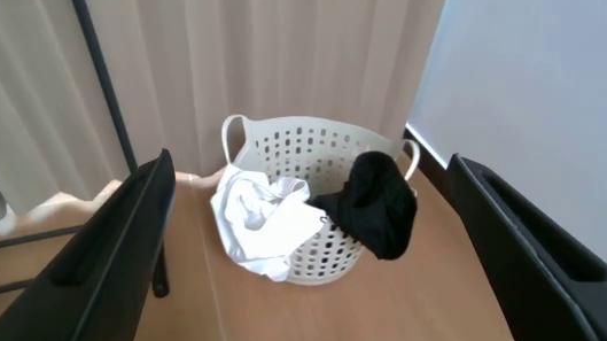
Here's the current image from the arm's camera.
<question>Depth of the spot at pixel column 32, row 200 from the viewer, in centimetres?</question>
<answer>112 centimetres.</answer>
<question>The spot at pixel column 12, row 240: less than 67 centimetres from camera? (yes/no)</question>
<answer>No.</answer>
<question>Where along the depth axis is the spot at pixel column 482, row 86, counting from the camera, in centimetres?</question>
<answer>112 centimetres.</answer>
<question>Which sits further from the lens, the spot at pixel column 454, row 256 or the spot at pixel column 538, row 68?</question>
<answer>The spot at pixel column 454, row 256.</answer>
